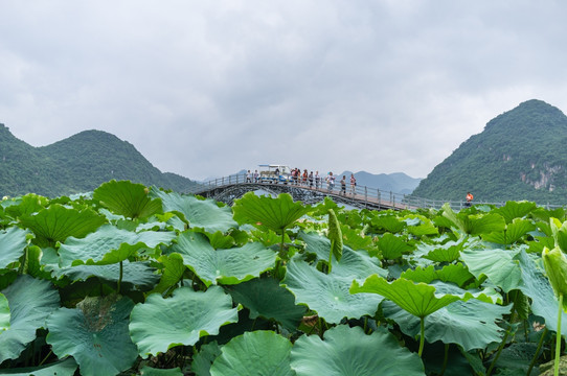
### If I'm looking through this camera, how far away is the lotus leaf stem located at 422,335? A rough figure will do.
1.9 m

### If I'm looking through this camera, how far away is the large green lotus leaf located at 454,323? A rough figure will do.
1.9 m

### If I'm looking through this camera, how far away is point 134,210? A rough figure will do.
2.2 m

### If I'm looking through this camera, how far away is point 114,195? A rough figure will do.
2.1 m

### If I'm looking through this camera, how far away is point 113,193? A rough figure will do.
2.1 m

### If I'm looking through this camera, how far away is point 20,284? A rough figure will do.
2.0 m

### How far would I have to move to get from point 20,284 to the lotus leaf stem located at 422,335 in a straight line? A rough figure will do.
1.7 m

